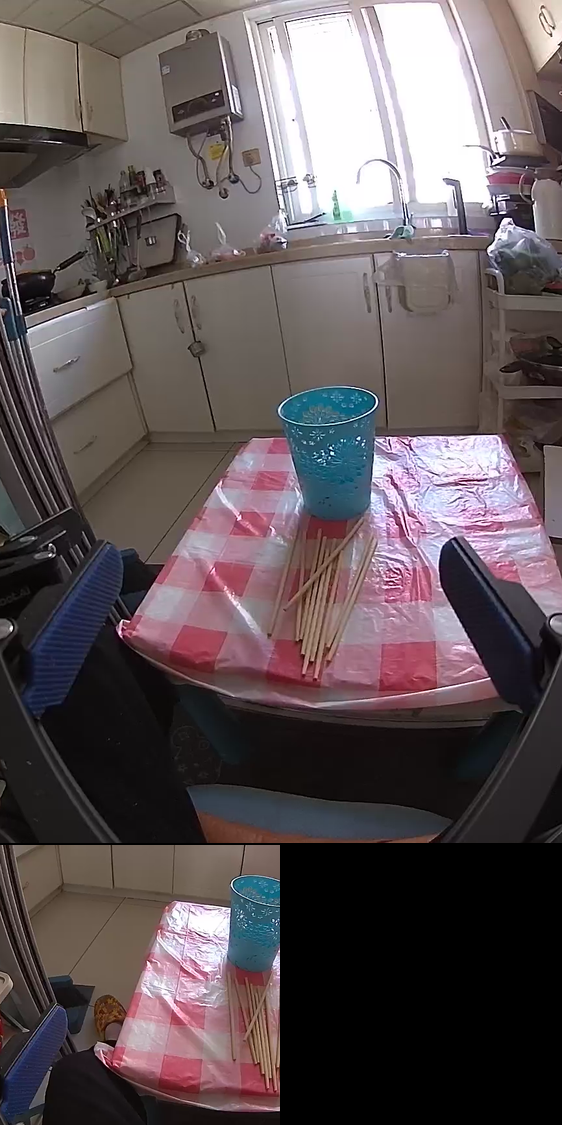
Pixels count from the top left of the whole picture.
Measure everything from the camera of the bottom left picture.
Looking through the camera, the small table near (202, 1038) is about 401 millimeters away.
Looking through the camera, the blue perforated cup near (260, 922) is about 416 millimeters away.
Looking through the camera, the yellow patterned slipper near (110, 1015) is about 872 millimeters away.
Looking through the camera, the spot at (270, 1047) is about 373 millimeters away.
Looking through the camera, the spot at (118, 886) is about 1563 millimeters away.
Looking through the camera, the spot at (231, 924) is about 481 millimeters away.
